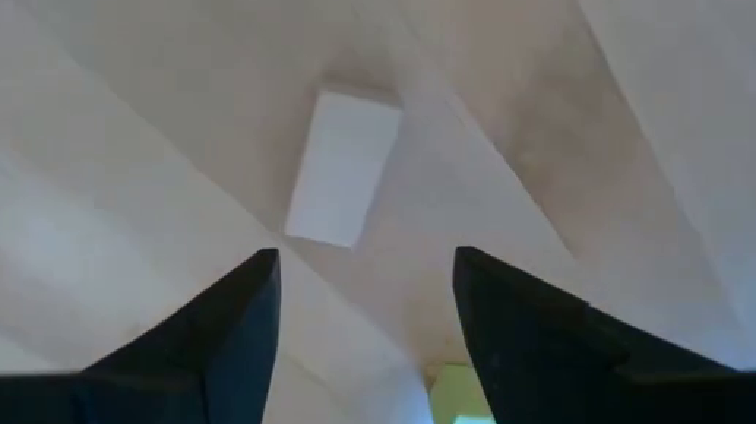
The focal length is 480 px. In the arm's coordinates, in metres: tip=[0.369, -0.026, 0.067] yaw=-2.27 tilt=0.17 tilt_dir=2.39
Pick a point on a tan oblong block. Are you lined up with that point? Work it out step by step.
Tan oblong block: pixel (342, 167)
Where the gripper would land: (360, 151)
Error right in the image ~ -0.006 m
Error up in the image ~ -0.007 m
Image right, in the arm's axes = (cos(yaw), sin(yaw)) = (cos(-2.27), sin(-2.27)) = (-0.644, -0.765)
Image up, in the arm's axes = (-sin(yaw), cos(yaw)) = (0.765, -0.644)
Move = error right * image right + error up * image up = -0.006 * (-0.644, -0.765) + (-0.007) * (0.765, -0.644) = (-0.001, 0.009) m
Target = tip + move = (0.369, -0.026) + (-0.001, 0.009) = (0.368, -0.017) m
Length of the move = sqrt((-0.001)**2 + 0.009**2) = 0.009 m
Lined up (within 0.02 m)? 0.009 < 0.02, so yes
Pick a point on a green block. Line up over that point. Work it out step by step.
Green block: pixel (467, 404)
Where the gripper would land: (360, 151)
Error right in the image ~ 0.054 m
Error up in the image ~ -0.127 m
Image right, in the arm's axes = (cos(yaw), sin(yaw)) = (cos(-2.27), sin(-2.27)) = (-0.644, -0.765)
Image up, in the arm's axes = (-sin(yaw), cos(yaw)) = (0.765, -0.644)
Move = error right * image right + error up * image up = 0.054 * (-0.644, -0.765) + (-0.127) * (0.765, -0.644) = (-0.132, 0.040) m
Target = tip + move = (0.369, -0.026) + (-0.132, 0.040) = (0.237, 0.014) m
Length of the move = sqrt((-0.132)**2 + 0.040**2) = 0.138 m
Already lined up (within 0.02 m)? 0.138 >= 0.02, so no
